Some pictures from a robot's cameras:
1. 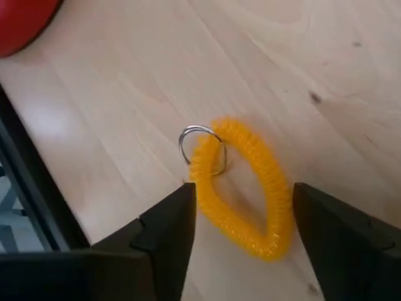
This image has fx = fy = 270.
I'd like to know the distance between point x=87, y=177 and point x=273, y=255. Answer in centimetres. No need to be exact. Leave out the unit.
9
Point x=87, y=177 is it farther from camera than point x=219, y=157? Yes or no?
Yes
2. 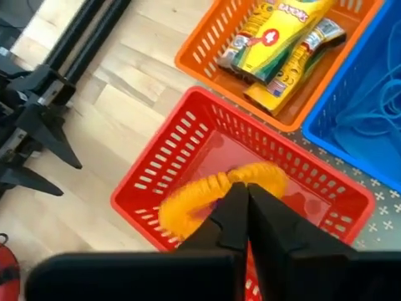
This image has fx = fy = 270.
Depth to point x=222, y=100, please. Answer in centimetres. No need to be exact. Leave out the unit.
20
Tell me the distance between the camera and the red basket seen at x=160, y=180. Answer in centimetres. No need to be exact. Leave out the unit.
24
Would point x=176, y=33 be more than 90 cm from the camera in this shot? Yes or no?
No
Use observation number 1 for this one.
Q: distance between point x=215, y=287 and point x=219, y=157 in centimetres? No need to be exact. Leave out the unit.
5
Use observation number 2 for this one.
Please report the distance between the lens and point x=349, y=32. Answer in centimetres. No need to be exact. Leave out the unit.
23
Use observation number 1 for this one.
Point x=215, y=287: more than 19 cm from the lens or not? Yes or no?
No
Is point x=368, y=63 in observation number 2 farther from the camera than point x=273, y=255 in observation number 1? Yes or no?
Yes
